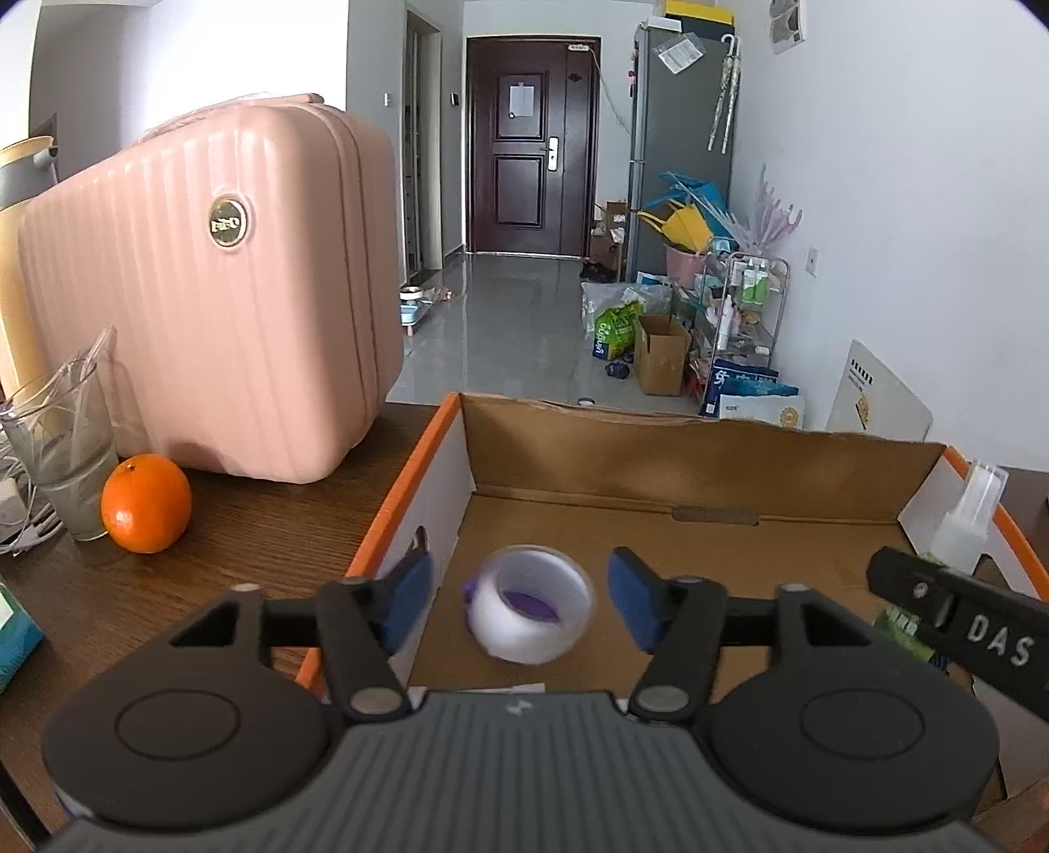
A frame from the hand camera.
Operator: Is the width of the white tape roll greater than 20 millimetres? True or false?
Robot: True
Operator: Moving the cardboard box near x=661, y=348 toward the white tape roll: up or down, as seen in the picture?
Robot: down
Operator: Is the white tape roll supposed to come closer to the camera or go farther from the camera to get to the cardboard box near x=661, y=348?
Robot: farther
